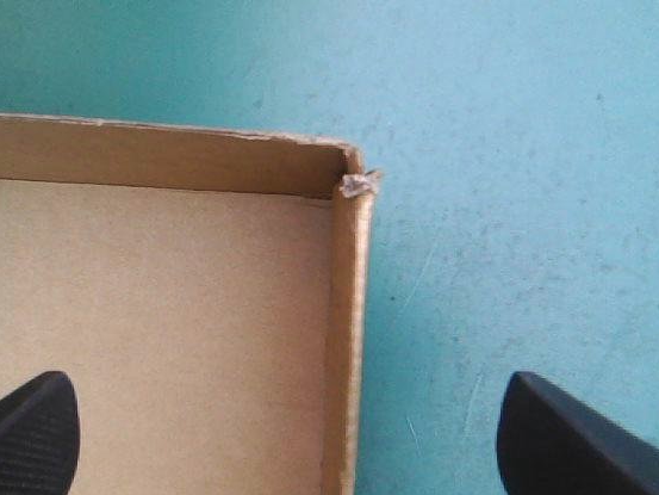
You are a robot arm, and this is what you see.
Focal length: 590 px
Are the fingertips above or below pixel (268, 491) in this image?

The fingertips appear above pixel (268, 491) in the image.

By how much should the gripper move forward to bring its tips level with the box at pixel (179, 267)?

Roughly 5.7 in.

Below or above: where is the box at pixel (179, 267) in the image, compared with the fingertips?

The box at pixel (179, 267) appears above the fingertips in the image.

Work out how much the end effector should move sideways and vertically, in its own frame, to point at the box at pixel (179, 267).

The gripper should go 1.9 in to the left and 1.0 in down.

